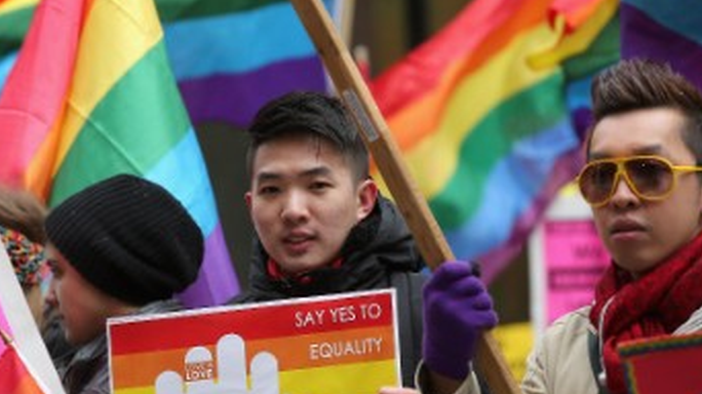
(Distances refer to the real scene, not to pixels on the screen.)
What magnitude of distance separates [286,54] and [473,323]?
6.49m

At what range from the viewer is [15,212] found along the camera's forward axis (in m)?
10.8

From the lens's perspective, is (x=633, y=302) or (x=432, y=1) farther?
(x=432, y=1)

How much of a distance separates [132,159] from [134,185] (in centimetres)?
225

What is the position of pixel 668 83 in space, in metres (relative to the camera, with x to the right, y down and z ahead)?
(0.60, -0.22, 7.95)

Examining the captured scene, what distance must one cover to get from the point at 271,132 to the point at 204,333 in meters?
0.71

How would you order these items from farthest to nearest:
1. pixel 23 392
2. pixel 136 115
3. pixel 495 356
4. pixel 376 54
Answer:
pixel 376 54, pixel 136 115, pixel 23 392, pixel 495 356

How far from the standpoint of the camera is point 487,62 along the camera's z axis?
15.3m

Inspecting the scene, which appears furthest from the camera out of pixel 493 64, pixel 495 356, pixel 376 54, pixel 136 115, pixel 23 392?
pixel 376 54

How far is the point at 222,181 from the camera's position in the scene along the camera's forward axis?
54.7 feet

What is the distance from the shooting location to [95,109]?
12168mm

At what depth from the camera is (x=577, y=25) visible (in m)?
14.4

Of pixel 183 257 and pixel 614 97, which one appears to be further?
pixel 183 257

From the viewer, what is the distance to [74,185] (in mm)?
12065

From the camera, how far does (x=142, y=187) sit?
976cm

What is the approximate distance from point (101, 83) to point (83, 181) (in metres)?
0.30

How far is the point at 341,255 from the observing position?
28.7 feet

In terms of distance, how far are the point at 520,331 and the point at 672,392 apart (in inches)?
453

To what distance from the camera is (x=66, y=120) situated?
12.2 meters

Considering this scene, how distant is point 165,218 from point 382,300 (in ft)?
5.19

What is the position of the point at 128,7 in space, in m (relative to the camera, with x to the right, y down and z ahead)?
(-0.66, -0.56, 12.37)

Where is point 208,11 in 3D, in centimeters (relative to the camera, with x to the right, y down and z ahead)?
(-47, -61, 1386)
